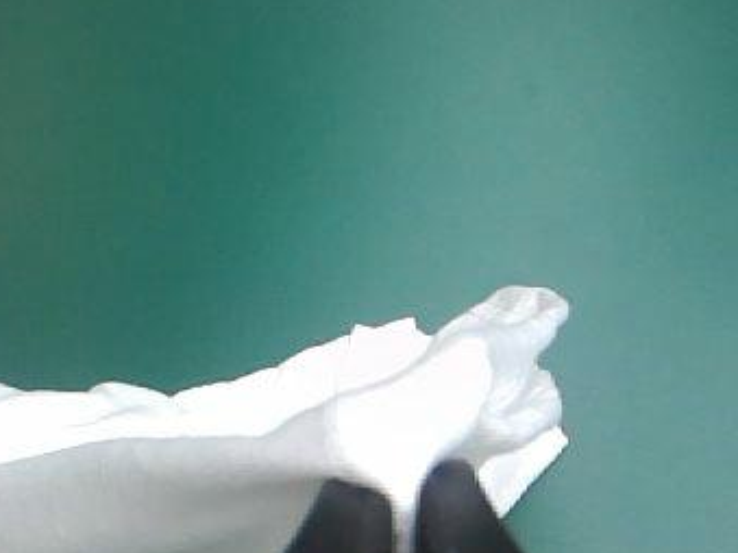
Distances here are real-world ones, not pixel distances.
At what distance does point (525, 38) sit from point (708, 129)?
94 mm

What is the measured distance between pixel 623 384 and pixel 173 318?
0.617ft

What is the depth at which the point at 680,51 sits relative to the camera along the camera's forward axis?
48.9 cm

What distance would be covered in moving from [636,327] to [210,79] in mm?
226

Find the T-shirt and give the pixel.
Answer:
(131, 467)

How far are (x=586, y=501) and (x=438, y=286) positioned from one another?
106mm

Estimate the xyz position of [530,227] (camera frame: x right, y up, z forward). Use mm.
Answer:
(69, 21, 460)

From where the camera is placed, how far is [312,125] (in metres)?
0.489

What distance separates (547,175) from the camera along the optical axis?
46.9 cm

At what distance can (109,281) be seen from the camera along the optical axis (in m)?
0.466

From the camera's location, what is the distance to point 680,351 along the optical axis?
1.415ft

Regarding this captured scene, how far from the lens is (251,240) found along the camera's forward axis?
1.537ft

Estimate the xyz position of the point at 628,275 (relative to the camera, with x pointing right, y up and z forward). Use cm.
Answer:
(10.8, 0.0, 44.7)

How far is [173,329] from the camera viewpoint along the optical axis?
455 millimetres

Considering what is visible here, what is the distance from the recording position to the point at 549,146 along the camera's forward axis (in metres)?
0.474
